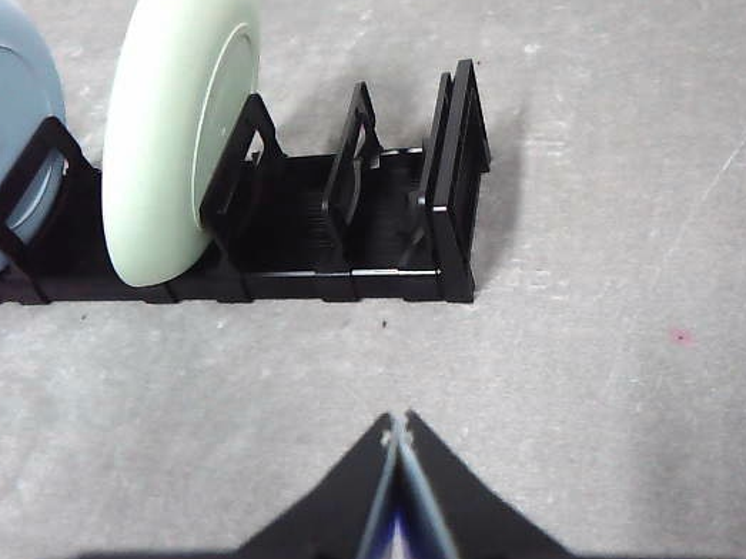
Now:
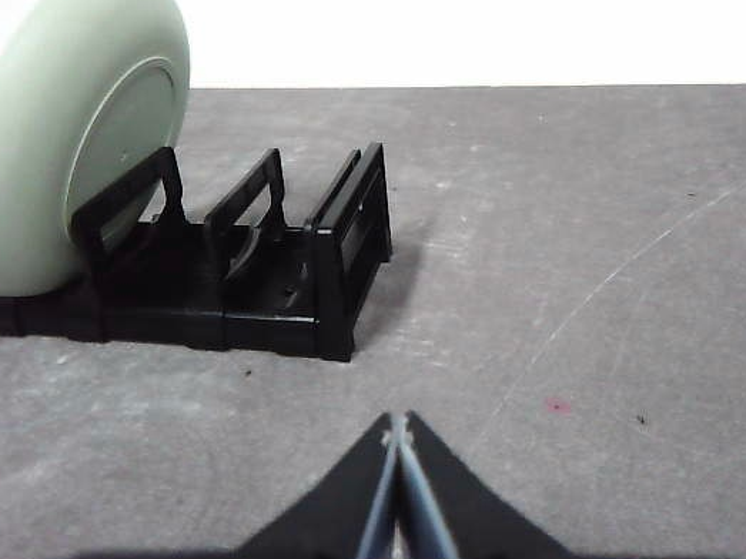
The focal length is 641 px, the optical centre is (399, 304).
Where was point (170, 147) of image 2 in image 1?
[256, 93]
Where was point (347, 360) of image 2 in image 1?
[470, 301]
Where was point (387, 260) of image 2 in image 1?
[487, 169]
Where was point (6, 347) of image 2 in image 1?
[168, 315]
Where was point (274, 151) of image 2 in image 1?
[361, 88]
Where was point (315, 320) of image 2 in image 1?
[437, 271]
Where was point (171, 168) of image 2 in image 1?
[262, 116]
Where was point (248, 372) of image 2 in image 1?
[384, 323]
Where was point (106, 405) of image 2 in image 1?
[273, 370]
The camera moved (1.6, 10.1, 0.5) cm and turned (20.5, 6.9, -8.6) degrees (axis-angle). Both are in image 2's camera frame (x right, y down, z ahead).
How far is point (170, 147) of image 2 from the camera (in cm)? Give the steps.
In image 1: (256, 93)
Lens distortion: small
Corrected for the turn = (256, 93) rotated by (-20.5, -6.9, 8.6) degrees = (198, 302)
Shift in y = 302 - 147 = 155 px
Pixels from centre = 302 - 304 = -2 px
Depth = (focal length * move down - pixels from centre * move ahead) / shift = (641 * 10.1 - (-2) * 0.5) / 155 = (6474.1 - (-1)) / 155 = 6475.1 / 155 = 41.8 cm
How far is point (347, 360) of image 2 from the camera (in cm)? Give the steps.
In image 1: (470, 301)
Lens distortion: small
Corrected for the turn = (470, 301) rotated by (-20.5, -6.9, 8.6) degrees = (376, 545)
Shift in y = 545 - 360 = 185 px
Pixels from centre = 545 - 304 = 241 px
Depth = (focal length * move down - pixels from centre * move ahead) / shift = (641 * 10.1 - 241 * 0.5) / 185 = (6474.1 - 120.5) / 185 = 6353.6 / 185 = 34.3 cm
